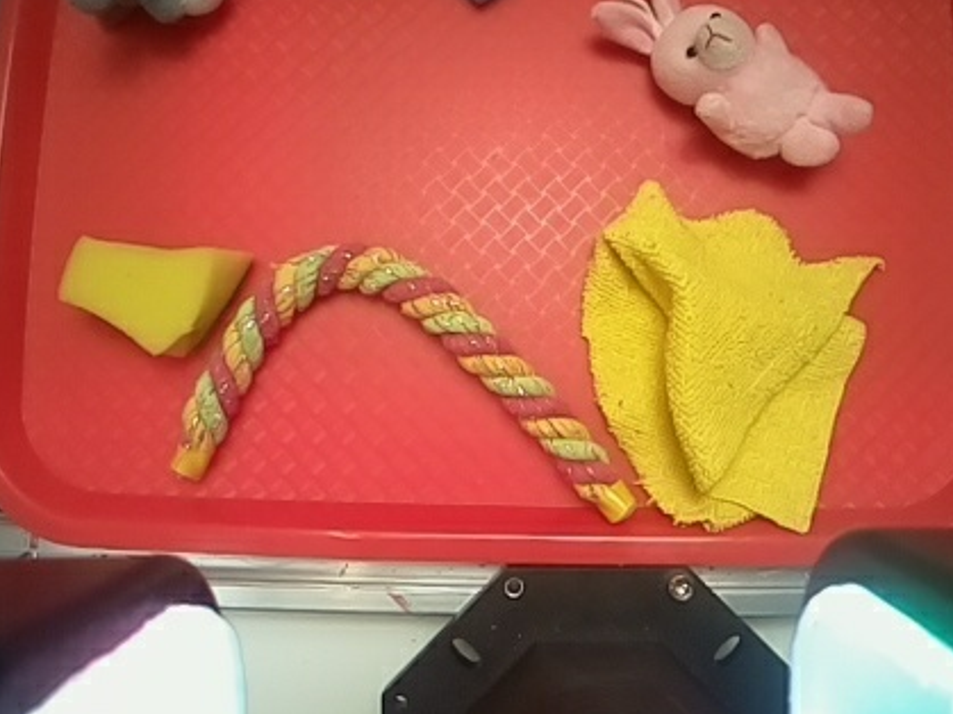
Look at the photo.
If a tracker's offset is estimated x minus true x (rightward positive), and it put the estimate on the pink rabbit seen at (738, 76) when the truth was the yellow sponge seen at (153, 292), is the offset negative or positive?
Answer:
positive
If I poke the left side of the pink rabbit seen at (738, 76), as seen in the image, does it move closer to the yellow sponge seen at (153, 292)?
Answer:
no
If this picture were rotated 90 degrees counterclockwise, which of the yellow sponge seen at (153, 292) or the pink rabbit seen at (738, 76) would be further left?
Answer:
the pink rabbit
